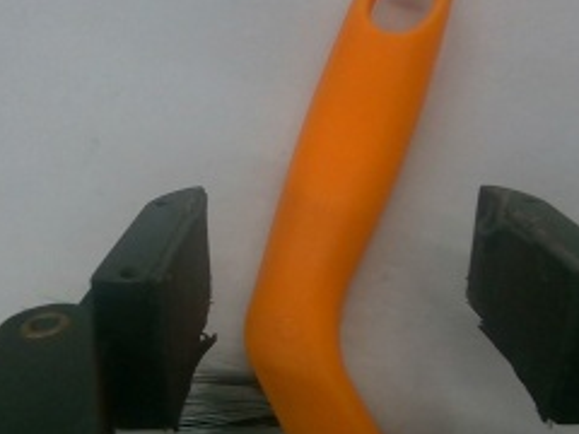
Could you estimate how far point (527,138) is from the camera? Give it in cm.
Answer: Maybe 13 cm.
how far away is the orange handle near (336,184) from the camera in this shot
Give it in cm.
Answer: Estimated at 11 cm.
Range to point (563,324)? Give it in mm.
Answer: Roughly 70 mm from the viewpoint.
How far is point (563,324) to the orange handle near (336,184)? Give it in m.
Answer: approx 0.06 m
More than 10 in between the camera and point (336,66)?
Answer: No
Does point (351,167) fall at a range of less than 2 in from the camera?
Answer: No
